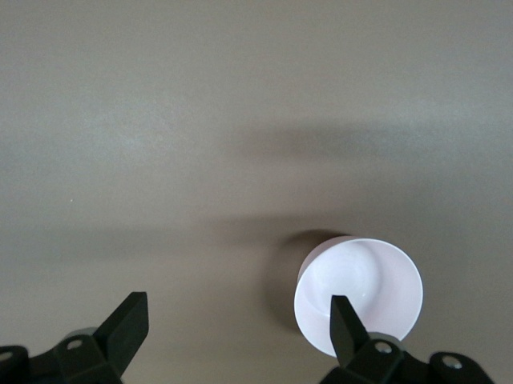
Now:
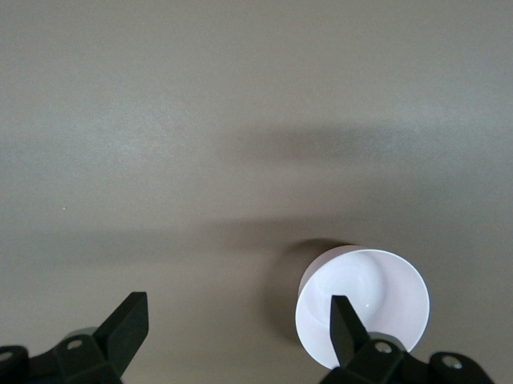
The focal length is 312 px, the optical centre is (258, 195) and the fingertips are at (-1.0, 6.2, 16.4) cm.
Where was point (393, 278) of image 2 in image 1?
[388, 268]
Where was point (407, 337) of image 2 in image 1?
[401, 324]
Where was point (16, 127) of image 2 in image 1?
[25, 122]
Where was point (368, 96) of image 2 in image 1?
[364, 91]
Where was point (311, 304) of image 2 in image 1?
[310, 293]
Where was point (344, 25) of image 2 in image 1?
[341, 23]
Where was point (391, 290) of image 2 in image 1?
[386, 279]
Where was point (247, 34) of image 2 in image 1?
[247, 32]
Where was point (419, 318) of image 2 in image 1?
[413, 306]
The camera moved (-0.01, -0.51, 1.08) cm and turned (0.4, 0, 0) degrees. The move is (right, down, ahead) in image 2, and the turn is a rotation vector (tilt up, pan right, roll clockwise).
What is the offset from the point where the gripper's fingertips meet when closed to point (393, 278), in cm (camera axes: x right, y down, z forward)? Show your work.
Same point in image 1: (388, 268)
Lens distortion: small
With the camera's turn undone = (388, 268) rotated by (-0.4, 0, 0) degrees = (388, 270)
Parallax in y = 270 − 278 = -8 px, too small to triangulate
Depth ≈ 30.4 cm
Right of the camera = (x − centre x) × depth / focal length = (393 − 258) × 30.4 / 312 = 13.2 cm
Down from the camera = (y − centre y) × depth / focal length = (278 − 195) × 30.4 / 312 = 8.1 cm
From the fingertips = (right, down, depth) − fingertips = (13.2, 8.1, 30.4) − (-1.0, 6.2, 16.4) = (14.2, 1.9, 14.0) cm
Between the fingers? no
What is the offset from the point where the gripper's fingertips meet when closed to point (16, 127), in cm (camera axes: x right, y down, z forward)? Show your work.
Same point in image 1: (25, 122)
Lens distortion: small
With the camera's turn undone = (25, 122) rotated by (-0.4, 0, 0) degrees = (25, 124)
Parallax in x = 25 − 16 = 9 px, too small to triangulate
Depth ≈ 27.0 cm
Right of the camera ≈ -21.3 cm
Down from the camera ≈ -6.0 cm
From the fingertips = (right, down, depth) − fingertips = (-21.3, -6.0, 27.0) − (-1.0, 6.2, 16.4) = (-20.3, -12.2, 10.6) cm
Between the fingers? no
